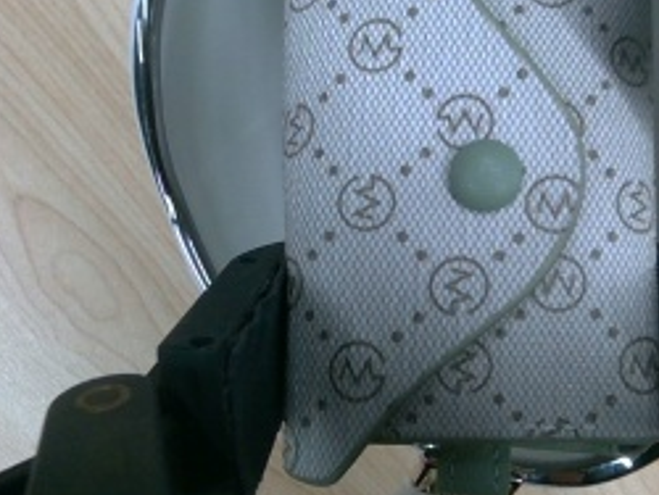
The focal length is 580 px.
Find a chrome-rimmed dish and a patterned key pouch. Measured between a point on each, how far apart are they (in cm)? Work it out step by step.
Chrome-rimmed dish: at (156, 167), depth ≈ 10.4 cm
Patterned key pouch: at (467, 193), depth ≈ 8.0 cm
Offset in the image plane ≈ 5.5 cm
Depth offset = 10.4 - 8.0 = 2.4 cm
Distance = sqrt(offset in the image plane^2 + depth offset^2) = sqrt(5.5^2 + 2.4^2) = 6.0 cm
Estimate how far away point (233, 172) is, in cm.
11.7
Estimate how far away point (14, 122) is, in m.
0.17
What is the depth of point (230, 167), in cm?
11.7
